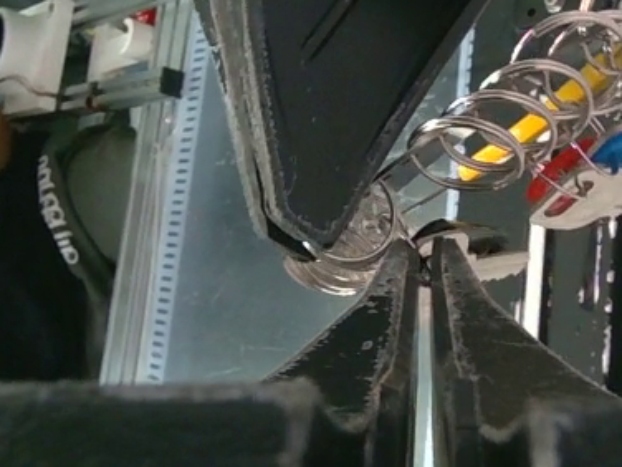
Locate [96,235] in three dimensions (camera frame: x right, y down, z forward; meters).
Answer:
(-0.261, 0.000, 0.951)

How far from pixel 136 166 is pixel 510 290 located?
51.6 centimetres

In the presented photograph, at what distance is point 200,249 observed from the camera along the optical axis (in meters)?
0.727

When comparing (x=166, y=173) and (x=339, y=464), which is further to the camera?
(x=166, y=173)

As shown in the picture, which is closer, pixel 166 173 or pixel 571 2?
pixel 571 2

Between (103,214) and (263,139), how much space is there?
82.7cm

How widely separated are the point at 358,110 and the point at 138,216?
2.342 ft

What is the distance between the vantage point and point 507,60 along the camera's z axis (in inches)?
18.75

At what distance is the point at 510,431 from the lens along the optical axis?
0.036m

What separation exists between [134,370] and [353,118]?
68.9cm

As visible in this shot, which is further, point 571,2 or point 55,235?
point 55,235

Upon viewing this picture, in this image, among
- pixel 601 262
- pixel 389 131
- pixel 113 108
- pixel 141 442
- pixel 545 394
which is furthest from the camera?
pixel 113 108

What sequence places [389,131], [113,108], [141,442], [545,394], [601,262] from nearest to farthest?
[141,442], [545,394], [389,131], [601,262], [113,108]

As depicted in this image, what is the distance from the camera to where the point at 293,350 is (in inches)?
23.91

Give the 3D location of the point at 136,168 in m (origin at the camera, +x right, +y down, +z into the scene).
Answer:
(-0.192, -0.076, 0.842)

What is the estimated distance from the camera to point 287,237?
0.447 feet

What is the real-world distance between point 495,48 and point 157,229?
43.9 centimetres

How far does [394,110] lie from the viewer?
0.143 m

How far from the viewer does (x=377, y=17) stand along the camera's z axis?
147 mm

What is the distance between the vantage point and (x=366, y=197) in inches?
5.89

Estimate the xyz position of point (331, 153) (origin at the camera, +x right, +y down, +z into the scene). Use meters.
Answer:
(0.004, -0.015, 0.135)

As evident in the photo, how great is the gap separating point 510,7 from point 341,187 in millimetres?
400

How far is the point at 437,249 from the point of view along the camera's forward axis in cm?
13.2
